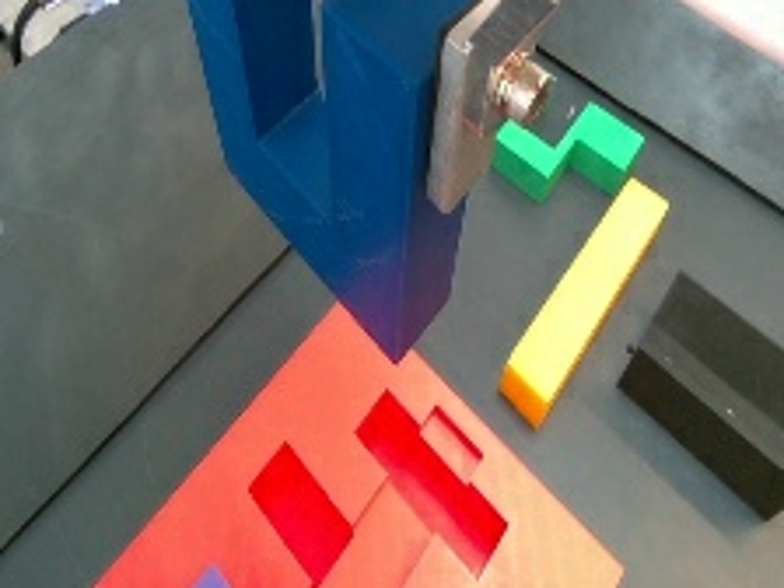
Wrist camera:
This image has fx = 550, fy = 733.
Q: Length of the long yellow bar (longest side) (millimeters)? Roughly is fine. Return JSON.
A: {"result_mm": 198}
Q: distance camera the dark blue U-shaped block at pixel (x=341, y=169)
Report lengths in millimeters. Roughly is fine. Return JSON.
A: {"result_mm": 167}
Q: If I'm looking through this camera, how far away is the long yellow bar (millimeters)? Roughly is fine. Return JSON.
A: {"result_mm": 408}
